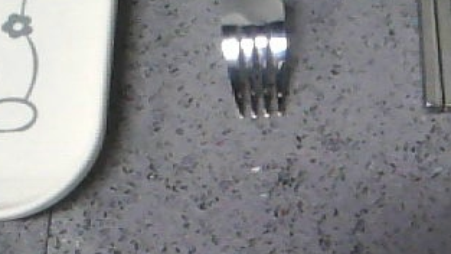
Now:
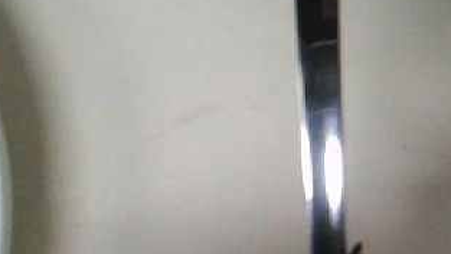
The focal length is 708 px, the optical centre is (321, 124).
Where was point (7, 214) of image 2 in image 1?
out of view
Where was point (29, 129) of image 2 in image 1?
out of view
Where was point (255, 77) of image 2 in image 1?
out of view
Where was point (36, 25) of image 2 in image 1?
out of view
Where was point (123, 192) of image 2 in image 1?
out of view
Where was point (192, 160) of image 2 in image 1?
out of view
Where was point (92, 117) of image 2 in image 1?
out of view
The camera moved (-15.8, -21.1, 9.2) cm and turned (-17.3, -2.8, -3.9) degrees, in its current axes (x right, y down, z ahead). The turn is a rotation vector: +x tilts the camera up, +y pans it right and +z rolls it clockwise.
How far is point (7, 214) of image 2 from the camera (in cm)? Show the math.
Same point in image 1: out of view, so can't triangulate
Estimated depth: about 17.8 cm
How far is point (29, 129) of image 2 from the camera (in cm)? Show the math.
Same point in image 1: out of view, so can't triangulate
Estimated depth: about 18.1 cm
